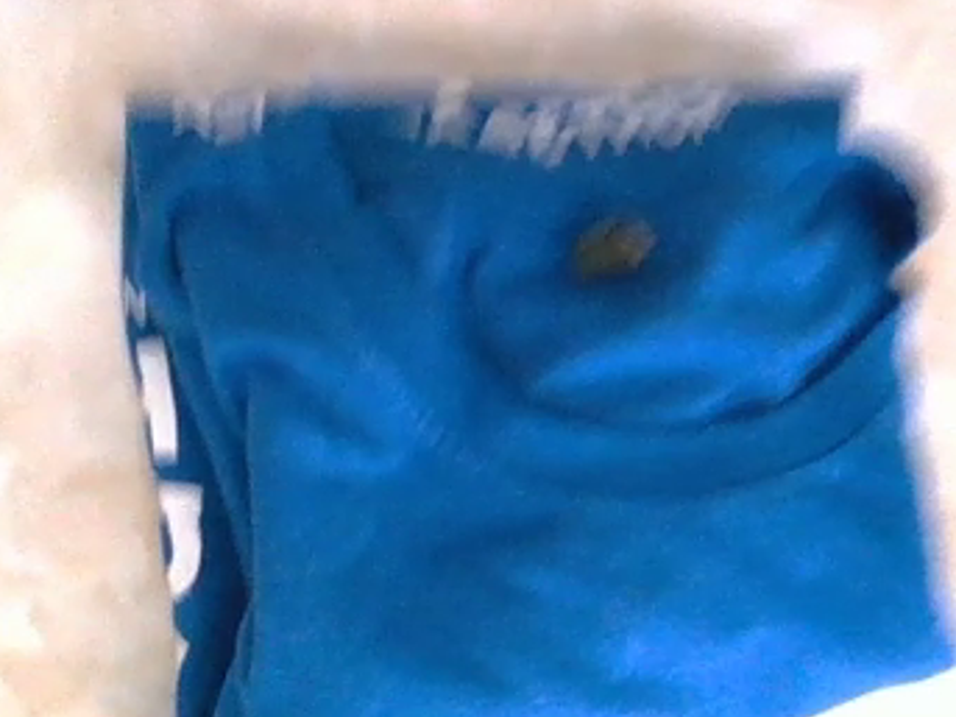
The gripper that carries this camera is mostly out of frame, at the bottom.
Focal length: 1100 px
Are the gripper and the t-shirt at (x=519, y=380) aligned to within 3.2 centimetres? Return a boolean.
False
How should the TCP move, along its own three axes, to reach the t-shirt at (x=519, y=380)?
Right: 1.8 centimetres, then down: 5.2 centimetres, then forward: 14.3 centimetres
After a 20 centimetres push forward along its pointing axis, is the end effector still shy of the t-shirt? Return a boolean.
False
